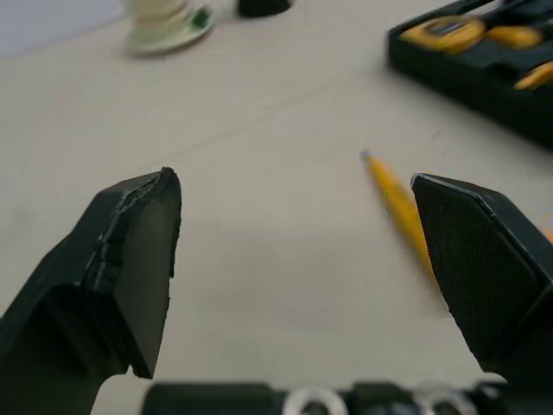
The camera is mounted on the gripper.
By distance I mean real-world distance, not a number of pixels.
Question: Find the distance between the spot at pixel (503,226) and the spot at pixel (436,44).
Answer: Going straight from the spot at pixel (503,226) to the spot at pixel (436,44) covers 29.2cm.

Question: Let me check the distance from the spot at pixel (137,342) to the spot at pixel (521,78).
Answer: As the crow flies, the spot at pixel (137,342) to the spot at pixel (521,78) is 30.8cm.

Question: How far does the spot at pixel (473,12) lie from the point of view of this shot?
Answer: The distance between the lens and the spot at pixel (473,12) is 32.9cm.

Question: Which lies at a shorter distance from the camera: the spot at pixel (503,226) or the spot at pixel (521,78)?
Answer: Comparing the spot at pixel (503,226) with the spot at pixel (521,78), the nearer to the camera is the spot at pixel (503,226).

